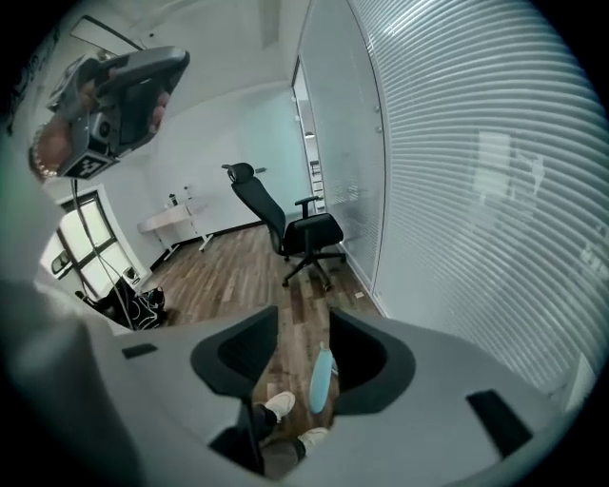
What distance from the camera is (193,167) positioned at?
6.635 ft

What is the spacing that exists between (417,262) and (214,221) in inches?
121.17

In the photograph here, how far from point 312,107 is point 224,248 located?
2.340m

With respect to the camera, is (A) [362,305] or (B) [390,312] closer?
(B) [390,312]

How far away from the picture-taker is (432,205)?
1.337 feet

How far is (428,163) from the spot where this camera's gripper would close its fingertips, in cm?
59.7

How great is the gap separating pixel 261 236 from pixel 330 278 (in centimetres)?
152.1

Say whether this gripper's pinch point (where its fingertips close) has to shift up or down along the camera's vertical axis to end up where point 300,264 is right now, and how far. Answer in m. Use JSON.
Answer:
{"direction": "down", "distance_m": 0.181}

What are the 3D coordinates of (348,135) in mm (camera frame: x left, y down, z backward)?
(-290, -694, -804)

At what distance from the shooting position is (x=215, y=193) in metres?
2.314

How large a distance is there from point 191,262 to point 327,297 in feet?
7.160

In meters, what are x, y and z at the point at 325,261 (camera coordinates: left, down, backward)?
(-0.226, 0.230, -1.529)

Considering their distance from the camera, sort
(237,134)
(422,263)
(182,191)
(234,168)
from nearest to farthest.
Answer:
(422,263), (234,168), (237,134), (182,191)

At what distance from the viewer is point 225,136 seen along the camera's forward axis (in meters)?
1.908

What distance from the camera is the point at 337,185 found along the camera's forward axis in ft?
4.134

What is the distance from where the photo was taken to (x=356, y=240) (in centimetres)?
114.8

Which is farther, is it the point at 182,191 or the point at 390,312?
the point at 182,191

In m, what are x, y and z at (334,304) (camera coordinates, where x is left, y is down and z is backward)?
(-0.229, 0.506, -1.044)

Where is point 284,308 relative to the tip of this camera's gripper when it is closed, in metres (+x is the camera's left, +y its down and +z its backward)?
(0.165, 0.510, -0.989)

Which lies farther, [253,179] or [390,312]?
[253,179]

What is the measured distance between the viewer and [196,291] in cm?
137.6

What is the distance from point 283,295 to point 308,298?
23.8 cm

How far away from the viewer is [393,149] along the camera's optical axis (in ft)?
1.665

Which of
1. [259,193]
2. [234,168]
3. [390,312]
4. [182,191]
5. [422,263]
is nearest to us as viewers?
[422,263]

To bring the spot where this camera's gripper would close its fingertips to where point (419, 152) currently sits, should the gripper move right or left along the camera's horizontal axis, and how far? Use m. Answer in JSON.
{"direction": "right", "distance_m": 0.421}

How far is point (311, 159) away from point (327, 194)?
132.0 cm

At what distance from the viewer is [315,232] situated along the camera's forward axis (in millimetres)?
1033
